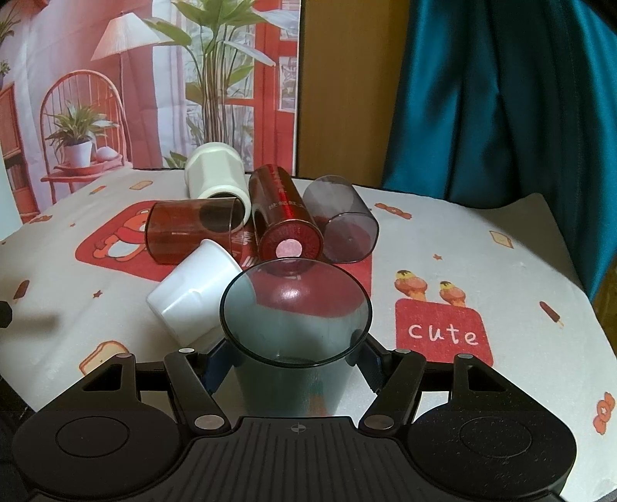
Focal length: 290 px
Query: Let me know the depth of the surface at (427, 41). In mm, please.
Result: 306 mm.
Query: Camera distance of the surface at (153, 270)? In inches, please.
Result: 11.0 in.
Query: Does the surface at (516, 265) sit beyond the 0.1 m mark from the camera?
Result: Yes.
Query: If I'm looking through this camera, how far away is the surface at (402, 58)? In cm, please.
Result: 37.3 cm.
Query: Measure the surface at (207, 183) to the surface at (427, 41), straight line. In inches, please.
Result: 15.5 in.
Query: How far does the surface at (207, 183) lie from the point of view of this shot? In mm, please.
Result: 303 mm.
